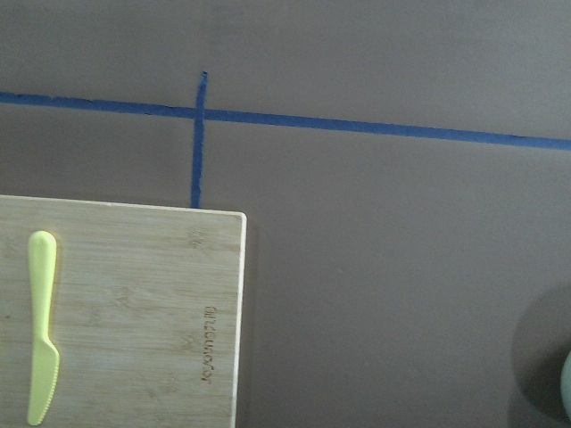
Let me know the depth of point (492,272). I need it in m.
0.401
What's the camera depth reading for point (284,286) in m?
0.392
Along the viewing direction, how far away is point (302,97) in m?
0.388
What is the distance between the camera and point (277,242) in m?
0.391
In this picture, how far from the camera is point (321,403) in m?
0.398
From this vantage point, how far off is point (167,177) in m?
0.385
